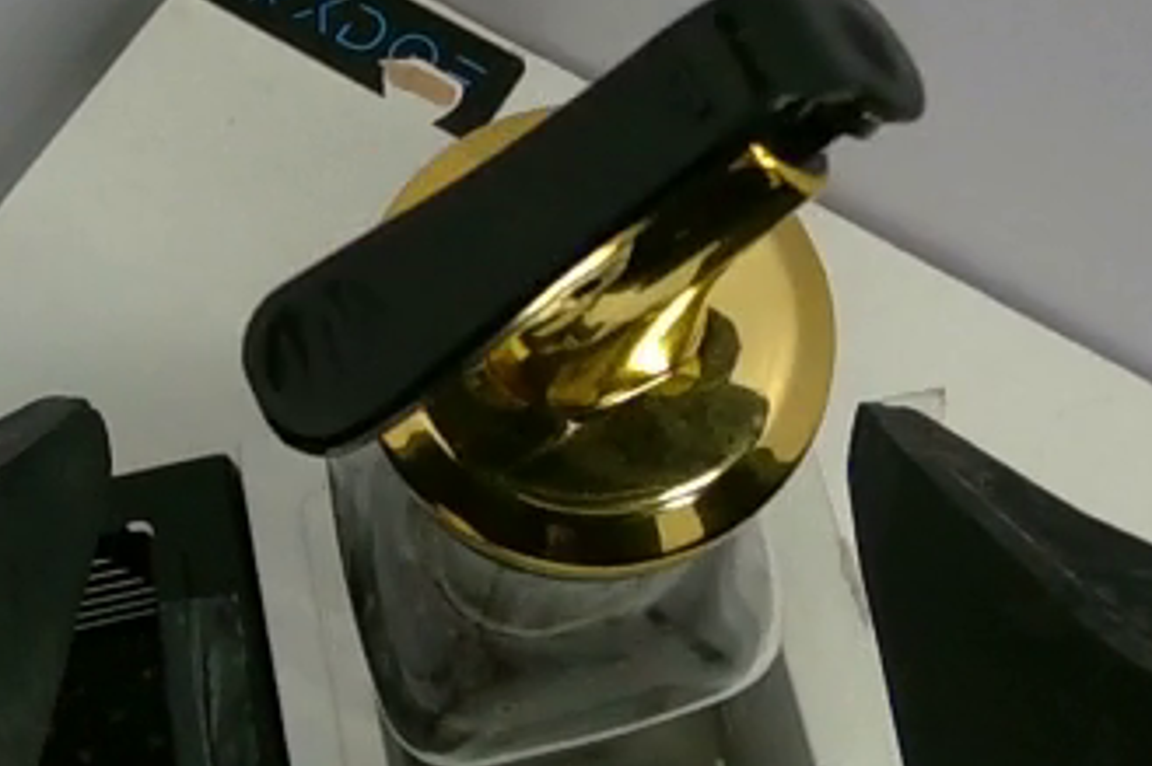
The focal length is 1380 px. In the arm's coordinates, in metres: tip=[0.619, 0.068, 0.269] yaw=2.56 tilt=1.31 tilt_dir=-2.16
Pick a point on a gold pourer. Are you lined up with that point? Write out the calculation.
Gold pourer: pixel (642, 372)
Going straight down, the gripper lands at: (464, 628)
Gap right in the picture ~ 0.012 m
Gap up in the picture ~ -0.014 m, ignoring height (the point only appears above the landing spot because of the viewpoint)
Picture right, in the arm's axes = (cos(yaw), sin(yaw)) = (cos(2.56), sin(2.56)) = (-0.836, 0.549)
Picture up, in the arm's axes = (-sin(yaw), cos(yaw)) = (-0.549, -0.836)
Move = gap right * picture right + gap up * picture up = 0.012 * (-0.836, 0.549) + (-0.014) * (-0.549, -0.836) = (-0.002, 0.018) m
New position = tip + move = (0.619, 0.068) + (-0.002, 0.018) = (0.617, 0.086) m
Length of the move = sqrt((-0.002)**2 + 0.018**2) = 0.018 m
Lined up (within 0.02 m)? 0.018 < 0.02, so yes
